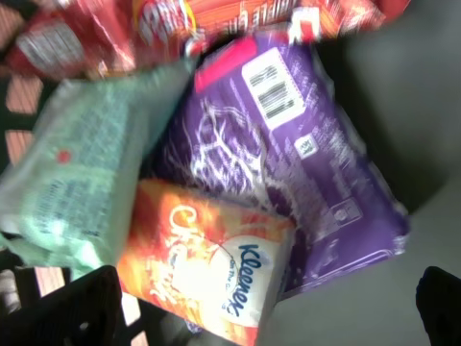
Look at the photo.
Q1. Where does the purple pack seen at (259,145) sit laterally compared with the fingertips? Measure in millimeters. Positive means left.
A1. +3

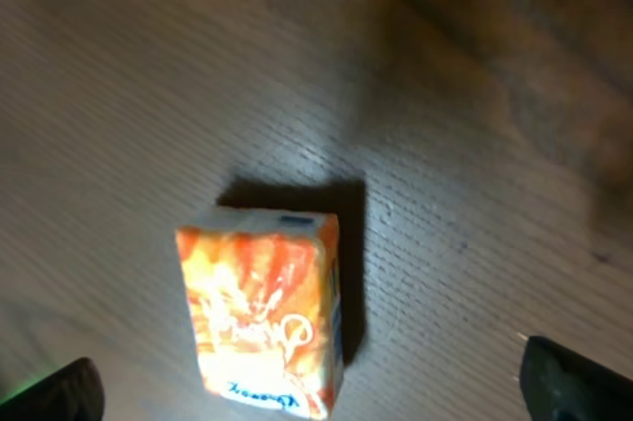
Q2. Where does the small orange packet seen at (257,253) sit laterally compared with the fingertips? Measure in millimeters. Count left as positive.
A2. +13

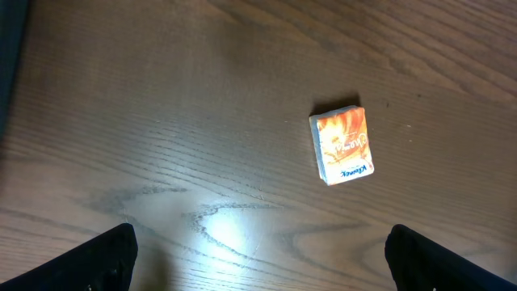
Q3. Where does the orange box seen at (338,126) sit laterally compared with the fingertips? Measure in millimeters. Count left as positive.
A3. -78

